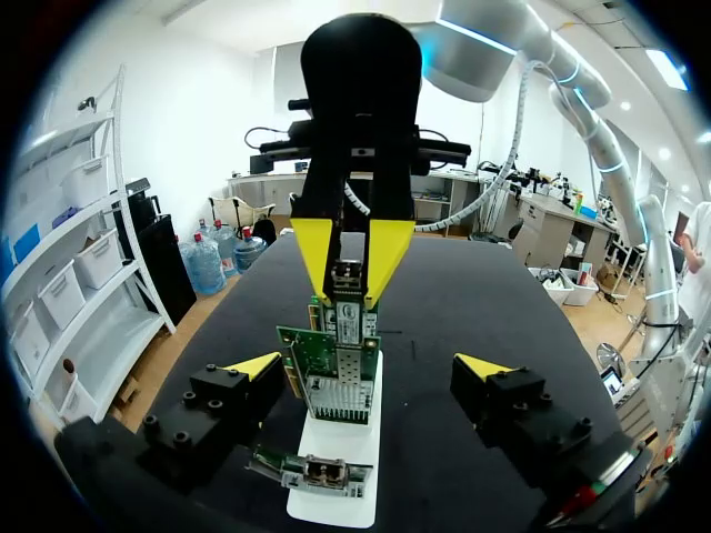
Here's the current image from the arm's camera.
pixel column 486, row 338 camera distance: 32.4 cm
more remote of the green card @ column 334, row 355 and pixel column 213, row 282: pixel column 213, row 282
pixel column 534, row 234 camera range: 153.0 cm
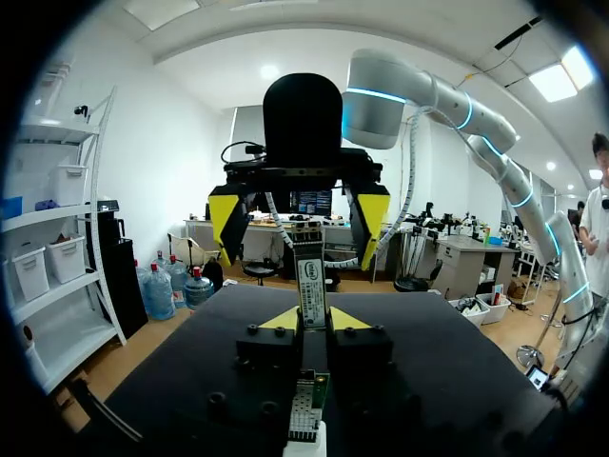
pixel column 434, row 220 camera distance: 186.1 cm
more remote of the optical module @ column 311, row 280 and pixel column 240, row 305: pixel column 240, row 305
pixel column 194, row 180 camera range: 240.2 cm
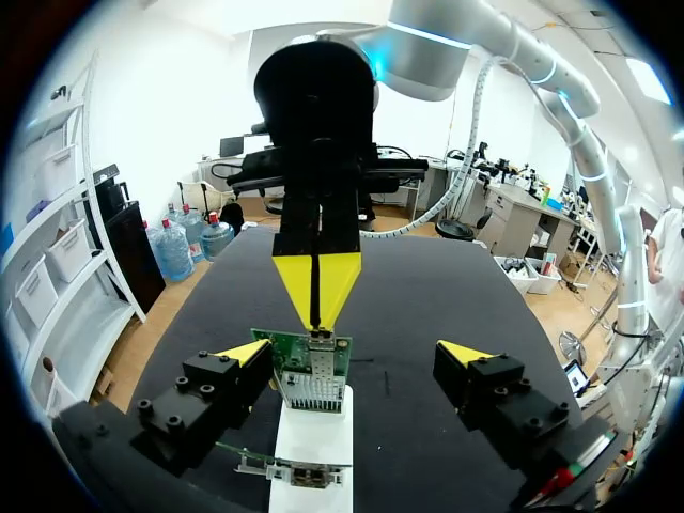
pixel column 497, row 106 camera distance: 194.2 cm
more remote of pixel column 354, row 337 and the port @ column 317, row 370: pixel column 354, row 337
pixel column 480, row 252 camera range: 54.9 cm
